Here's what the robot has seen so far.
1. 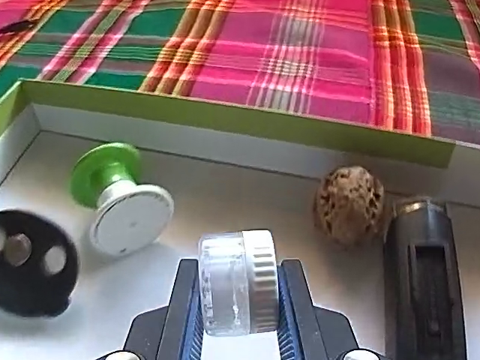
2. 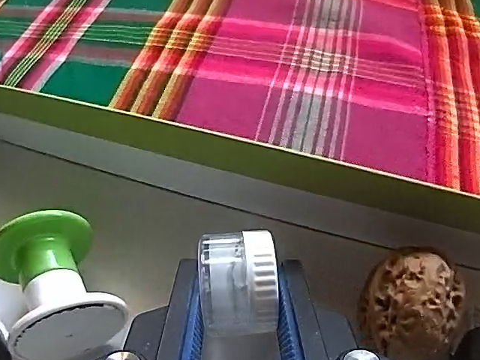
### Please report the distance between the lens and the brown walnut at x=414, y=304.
99 millimeters

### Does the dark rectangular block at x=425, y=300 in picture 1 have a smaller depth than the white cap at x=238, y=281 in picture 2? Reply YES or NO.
NO

